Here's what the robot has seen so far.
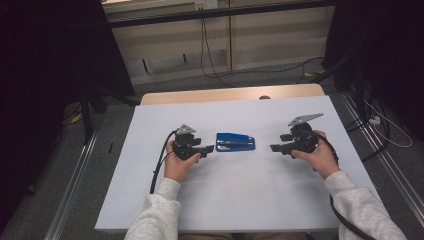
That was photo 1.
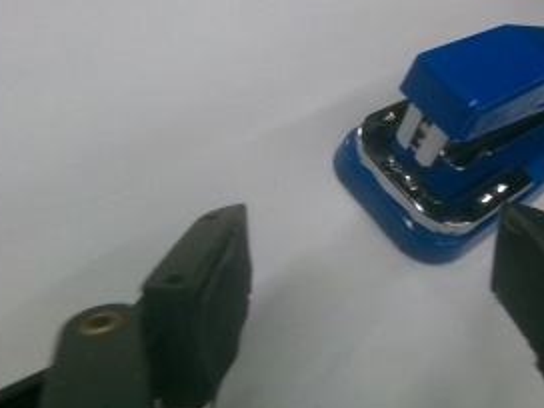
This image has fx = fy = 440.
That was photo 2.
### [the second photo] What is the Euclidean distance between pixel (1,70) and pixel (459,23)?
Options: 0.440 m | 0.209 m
0.209 m

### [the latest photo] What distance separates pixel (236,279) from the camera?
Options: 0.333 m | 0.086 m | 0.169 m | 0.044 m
0.086 m

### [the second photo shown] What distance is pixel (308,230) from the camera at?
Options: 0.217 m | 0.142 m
0.142 m

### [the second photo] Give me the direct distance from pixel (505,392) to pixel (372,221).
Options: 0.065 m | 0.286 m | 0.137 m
0.065 m

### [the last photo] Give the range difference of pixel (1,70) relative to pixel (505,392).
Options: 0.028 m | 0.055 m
0.055 m

